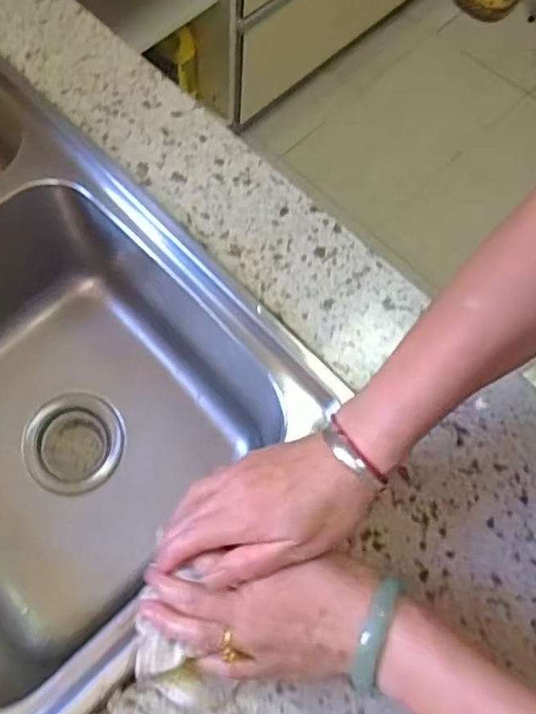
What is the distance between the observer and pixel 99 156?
57.0 cm

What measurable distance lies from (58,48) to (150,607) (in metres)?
0.55

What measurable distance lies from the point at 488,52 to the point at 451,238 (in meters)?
0.57

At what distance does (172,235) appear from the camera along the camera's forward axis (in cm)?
54.9

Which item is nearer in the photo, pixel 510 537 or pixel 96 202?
pixel 510 537

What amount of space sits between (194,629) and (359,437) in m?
0.16

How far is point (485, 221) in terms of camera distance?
59.50 inches

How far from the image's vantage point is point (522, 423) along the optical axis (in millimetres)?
522

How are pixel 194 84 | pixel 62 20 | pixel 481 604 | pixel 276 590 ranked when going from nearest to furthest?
pixel 276 590
pixel 481 604
pixel 62 20
pixel 194 84

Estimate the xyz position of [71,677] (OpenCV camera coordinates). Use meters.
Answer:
(-0.138, 0.217, 0.446)

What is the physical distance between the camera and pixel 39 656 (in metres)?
0.60

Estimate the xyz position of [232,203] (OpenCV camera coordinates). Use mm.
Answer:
(-33, -145, 565)

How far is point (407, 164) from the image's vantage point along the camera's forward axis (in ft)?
5.01

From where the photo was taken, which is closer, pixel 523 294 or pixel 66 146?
pixel 523 294

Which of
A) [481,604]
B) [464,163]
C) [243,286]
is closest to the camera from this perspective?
[481,604]

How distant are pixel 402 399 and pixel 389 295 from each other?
6.79 inches

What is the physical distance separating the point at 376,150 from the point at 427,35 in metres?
0.37

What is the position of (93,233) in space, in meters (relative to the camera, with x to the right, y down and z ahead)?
(-0.204, -0.146, 0.693)

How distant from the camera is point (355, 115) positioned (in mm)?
1528

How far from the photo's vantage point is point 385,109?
5.067 ft

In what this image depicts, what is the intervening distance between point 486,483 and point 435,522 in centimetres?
5.0

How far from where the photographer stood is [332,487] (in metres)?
0.40
